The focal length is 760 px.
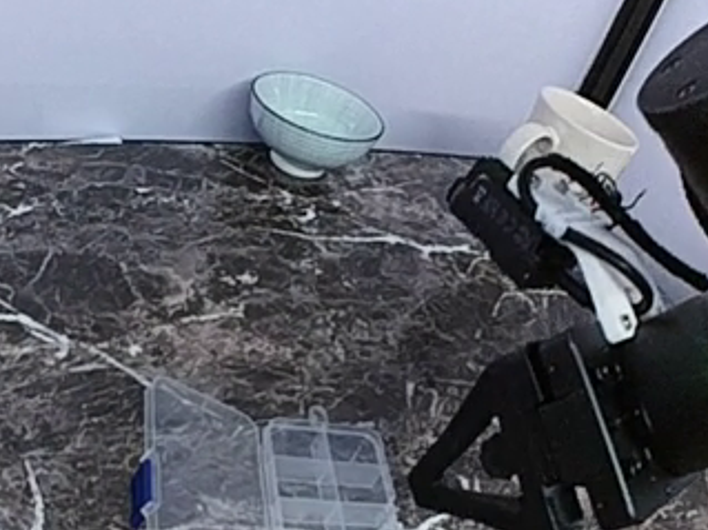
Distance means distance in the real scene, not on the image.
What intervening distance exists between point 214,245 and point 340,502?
0.213m

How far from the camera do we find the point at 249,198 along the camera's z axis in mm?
577

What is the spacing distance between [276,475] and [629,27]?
2.226 ft

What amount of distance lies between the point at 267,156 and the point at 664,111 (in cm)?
48.6

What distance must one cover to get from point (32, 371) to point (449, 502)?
22.6cm

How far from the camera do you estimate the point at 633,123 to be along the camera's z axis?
847 millimetres

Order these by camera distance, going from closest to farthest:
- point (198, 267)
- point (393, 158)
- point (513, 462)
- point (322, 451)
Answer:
point (513, 462) → point (322, 451) → point (198, 267) → point (393, 158)

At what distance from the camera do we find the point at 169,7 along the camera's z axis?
21.97 inches

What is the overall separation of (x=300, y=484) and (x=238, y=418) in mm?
51

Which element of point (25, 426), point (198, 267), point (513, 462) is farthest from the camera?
point (198, 267)

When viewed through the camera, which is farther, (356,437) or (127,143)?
(127,143)

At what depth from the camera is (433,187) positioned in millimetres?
709

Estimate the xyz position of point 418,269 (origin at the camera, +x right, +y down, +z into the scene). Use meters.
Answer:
(0.049, 0.003, 0.582)

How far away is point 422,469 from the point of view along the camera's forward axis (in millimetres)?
292

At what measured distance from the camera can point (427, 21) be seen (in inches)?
27.38

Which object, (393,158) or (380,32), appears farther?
(393,158)

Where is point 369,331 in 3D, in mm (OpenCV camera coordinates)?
(10, 44, 502)

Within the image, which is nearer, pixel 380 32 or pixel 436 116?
pixel 380 32

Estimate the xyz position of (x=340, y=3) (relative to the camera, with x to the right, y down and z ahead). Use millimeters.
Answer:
(-7, -227, 637)

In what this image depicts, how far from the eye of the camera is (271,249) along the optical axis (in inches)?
20.99

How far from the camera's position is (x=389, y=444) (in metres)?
0.424

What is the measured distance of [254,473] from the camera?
0.374m

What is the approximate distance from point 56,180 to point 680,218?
635mm
